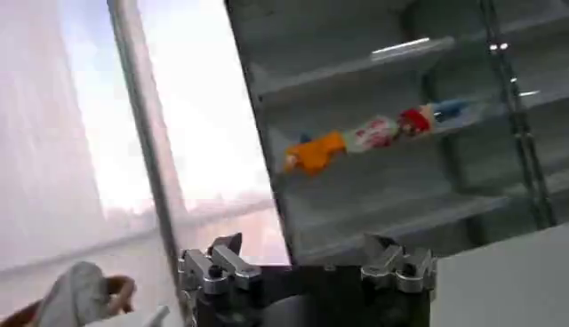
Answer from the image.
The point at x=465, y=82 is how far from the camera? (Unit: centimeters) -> The point at x=465, y=82 sits about 128.6 centimeters away.
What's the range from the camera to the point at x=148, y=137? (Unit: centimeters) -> Around 173.3 centimeters.
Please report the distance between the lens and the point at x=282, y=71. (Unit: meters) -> The depth is 1.587 meters.
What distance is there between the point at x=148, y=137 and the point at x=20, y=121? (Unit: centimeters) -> About 77.3 centimeters.
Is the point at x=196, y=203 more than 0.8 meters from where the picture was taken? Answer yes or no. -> yes
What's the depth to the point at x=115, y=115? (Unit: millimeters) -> Approximately 1748 millimeters.
